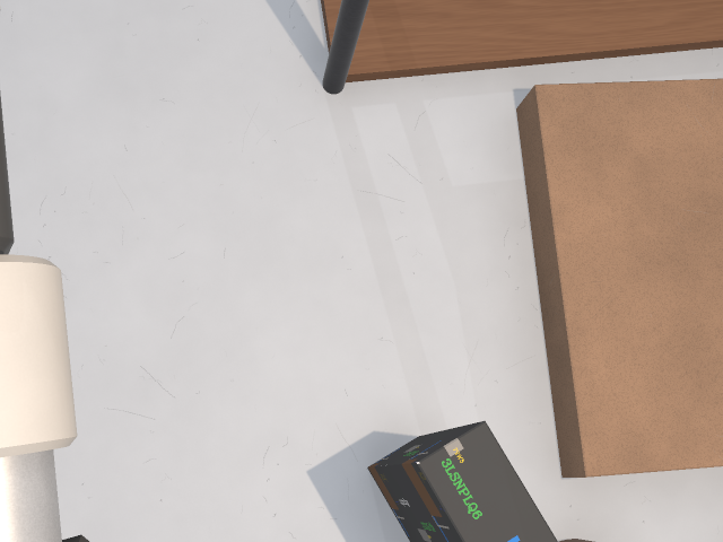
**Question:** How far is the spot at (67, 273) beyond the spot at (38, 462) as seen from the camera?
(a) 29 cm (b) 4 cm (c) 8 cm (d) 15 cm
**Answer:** a

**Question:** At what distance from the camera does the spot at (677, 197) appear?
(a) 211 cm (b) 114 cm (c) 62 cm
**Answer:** c

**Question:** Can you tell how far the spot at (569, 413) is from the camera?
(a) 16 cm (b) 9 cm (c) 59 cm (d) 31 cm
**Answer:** c

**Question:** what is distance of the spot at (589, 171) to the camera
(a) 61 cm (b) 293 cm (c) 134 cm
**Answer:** a

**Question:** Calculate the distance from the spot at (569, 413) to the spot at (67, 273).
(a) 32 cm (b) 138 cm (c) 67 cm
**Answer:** a

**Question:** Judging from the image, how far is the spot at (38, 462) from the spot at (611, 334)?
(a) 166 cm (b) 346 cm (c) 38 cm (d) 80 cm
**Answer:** c

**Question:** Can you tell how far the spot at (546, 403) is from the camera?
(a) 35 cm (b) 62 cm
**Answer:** b

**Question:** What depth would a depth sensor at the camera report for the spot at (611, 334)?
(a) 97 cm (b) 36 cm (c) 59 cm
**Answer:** c

